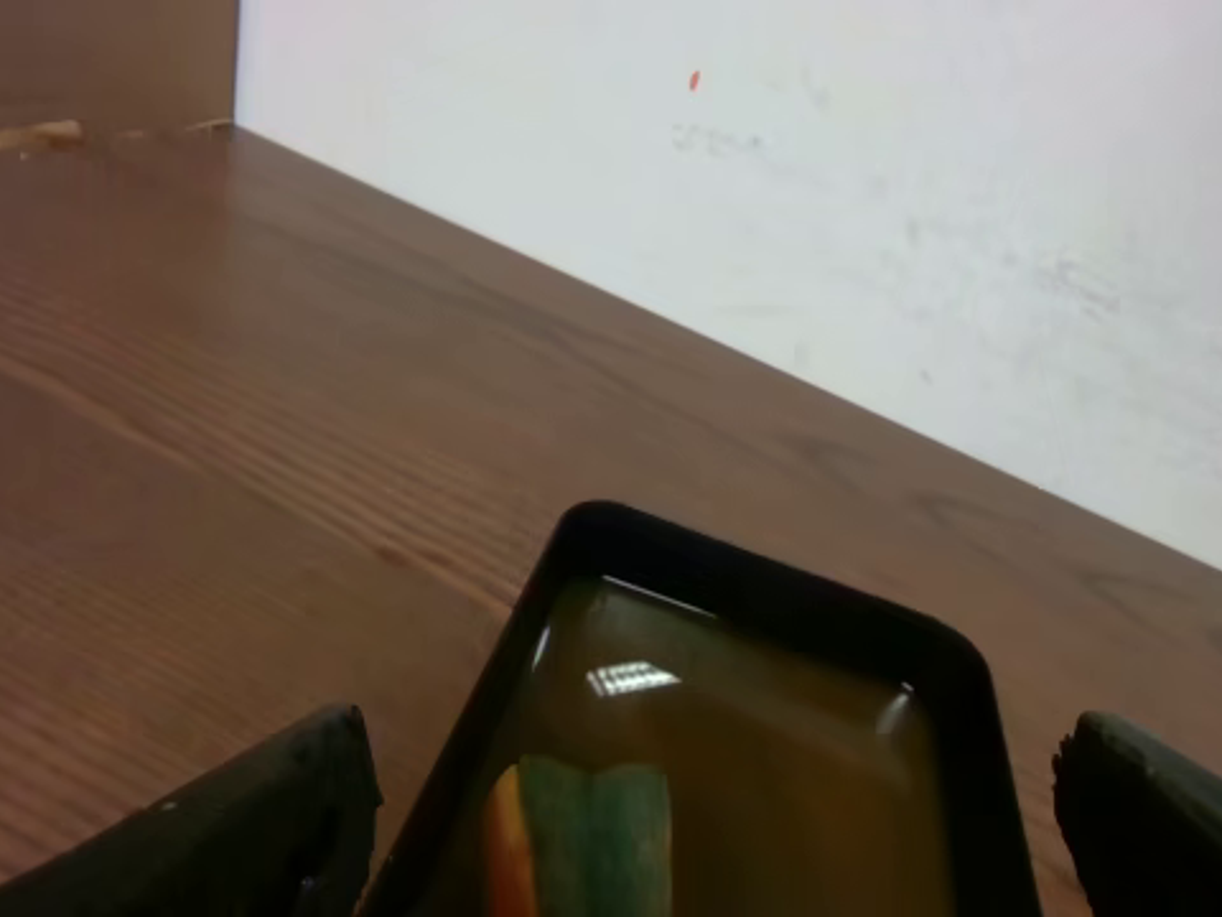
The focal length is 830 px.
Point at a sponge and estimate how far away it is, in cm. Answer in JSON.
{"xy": [581, 836], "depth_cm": 23.3}
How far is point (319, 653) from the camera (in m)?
0.288
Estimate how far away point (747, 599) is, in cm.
35.6
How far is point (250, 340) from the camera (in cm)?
42.5
